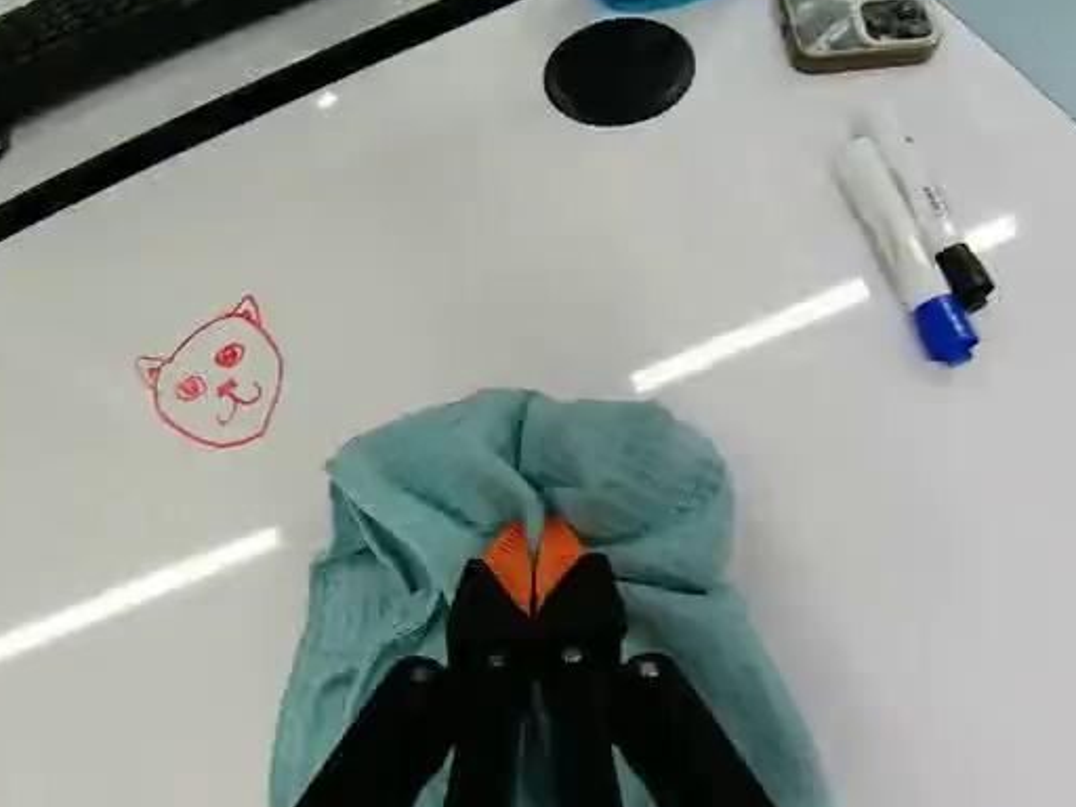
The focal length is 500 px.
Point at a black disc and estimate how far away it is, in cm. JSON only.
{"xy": [621, 70], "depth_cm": 30.1}
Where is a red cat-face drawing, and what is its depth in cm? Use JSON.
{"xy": [219, 385], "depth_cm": 27.1}
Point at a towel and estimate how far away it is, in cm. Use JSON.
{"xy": [429, 484], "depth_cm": 19.5}
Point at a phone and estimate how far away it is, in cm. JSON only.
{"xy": [854, 1], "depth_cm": 28.2}
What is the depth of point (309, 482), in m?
0.247
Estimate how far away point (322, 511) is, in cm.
24.1
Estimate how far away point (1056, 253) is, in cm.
23.2
